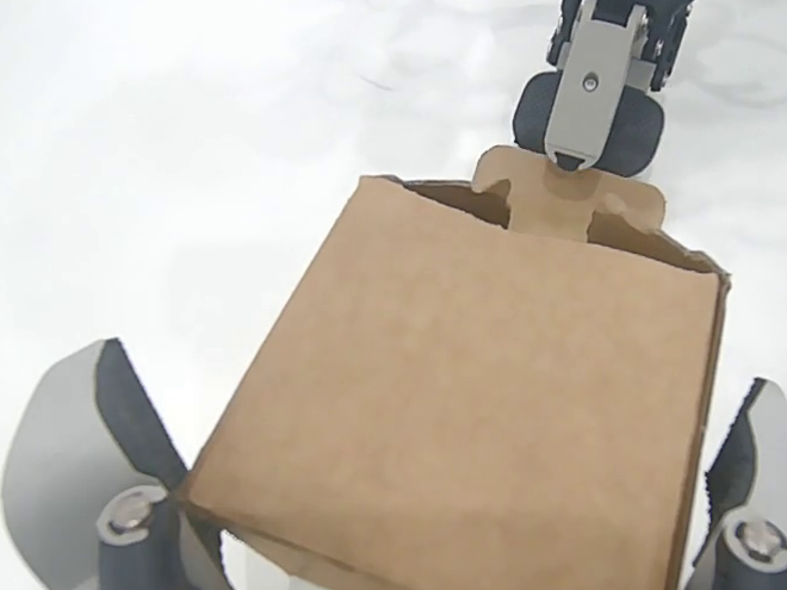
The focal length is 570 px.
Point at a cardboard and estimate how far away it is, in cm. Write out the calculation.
Location: (460, 433)
Opposite edges: (284, 309), (697, 466)
Apparent span = sqrt((697 - 284)^2 + (466 - 309)^2) = 442 px
Actual span: about 8.0 cm
Distance from the camera = focal length * actual span / apparent span = 570 * 8.0 / 442 = 10.3 cm
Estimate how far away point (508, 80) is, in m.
0.273
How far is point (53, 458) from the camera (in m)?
0.080
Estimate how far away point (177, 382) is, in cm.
19.2
